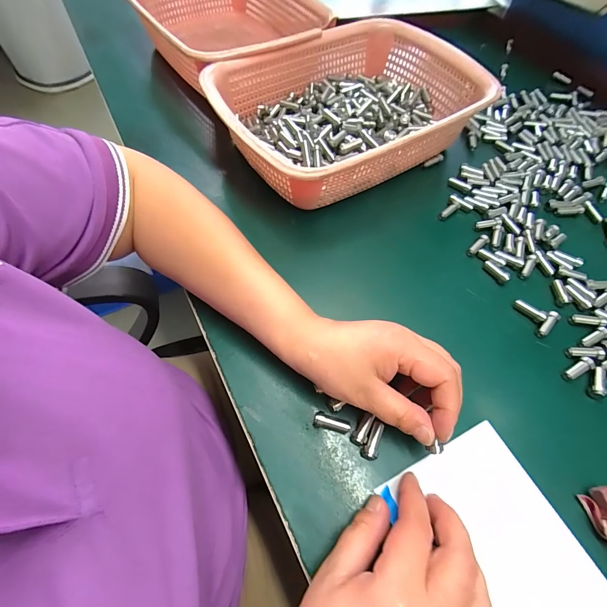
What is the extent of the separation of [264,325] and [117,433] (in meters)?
0.112

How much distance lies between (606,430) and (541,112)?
41.3 centimetres

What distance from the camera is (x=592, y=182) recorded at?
0.391 m

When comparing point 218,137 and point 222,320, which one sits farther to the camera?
point 218,137

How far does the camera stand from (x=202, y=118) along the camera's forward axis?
48.6 cm

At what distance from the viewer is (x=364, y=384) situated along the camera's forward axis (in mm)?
224

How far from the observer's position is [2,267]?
17.5 cm

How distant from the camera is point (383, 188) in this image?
0.387 metres

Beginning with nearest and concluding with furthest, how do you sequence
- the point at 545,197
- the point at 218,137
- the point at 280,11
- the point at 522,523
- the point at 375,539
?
the point at 375,539, the point at 522,523, the point at 545,197, the point at 218,137, the point at 280,11

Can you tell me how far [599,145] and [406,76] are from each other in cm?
25.7

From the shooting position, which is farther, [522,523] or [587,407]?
[587,407]

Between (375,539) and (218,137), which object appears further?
(218,137)

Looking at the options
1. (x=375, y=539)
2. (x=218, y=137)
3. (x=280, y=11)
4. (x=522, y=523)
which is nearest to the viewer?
(x=375, y=539)

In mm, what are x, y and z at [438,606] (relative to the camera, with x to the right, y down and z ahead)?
(68, 151, 168)

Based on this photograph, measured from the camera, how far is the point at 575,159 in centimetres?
40.6

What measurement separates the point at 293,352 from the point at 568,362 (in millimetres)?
237

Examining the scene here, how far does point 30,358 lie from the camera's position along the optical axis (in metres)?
0.170

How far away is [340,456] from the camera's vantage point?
0.814 feet

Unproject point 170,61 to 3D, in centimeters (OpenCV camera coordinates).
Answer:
(-19.5, -35.5, 49.5)

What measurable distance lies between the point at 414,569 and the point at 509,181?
395 millimetres

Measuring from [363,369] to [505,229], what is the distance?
9.68 inches

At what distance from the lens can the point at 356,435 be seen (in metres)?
0.247

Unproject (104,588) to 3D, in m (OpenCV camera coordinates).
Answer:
(-0.094, 0.134, 0.159)
